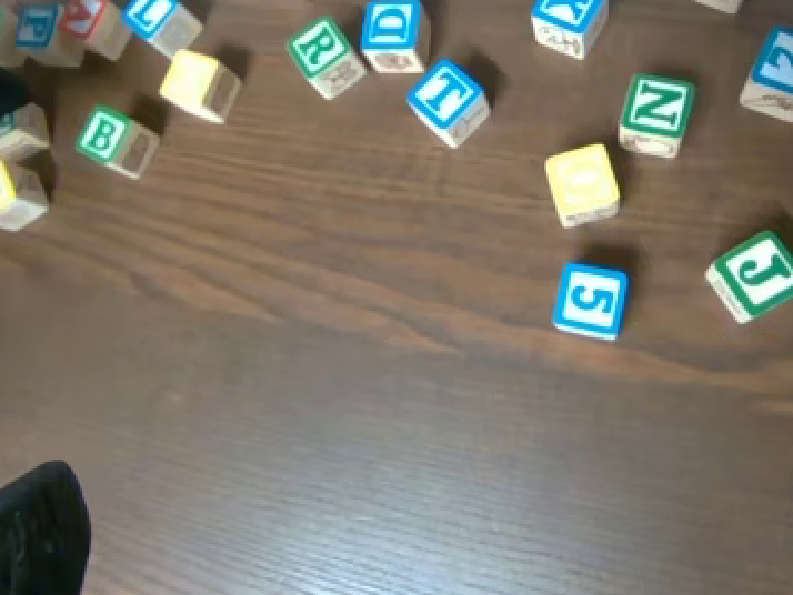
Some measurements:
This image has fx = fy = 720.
[request] Does the yellow cube at (580, 167) measure narrower than 2 in? Write 1 for yes and 0 for no.
[reply] 1
[request] In screen terms, is the yellow cube at (580, 167) up or down from the blue-lettered cube at (569, 9)?
[reply] Down.
[request] Is it left or right that the yellow cube at (580, 167) needs to move in order to be horizontally centred in the image?
[reply] Left.
[request] Without touching the camera, which way should the blue-lettered cube at (569, 9) be moved sideways so that it's centred horizontally in the frame?
[reply] Left.
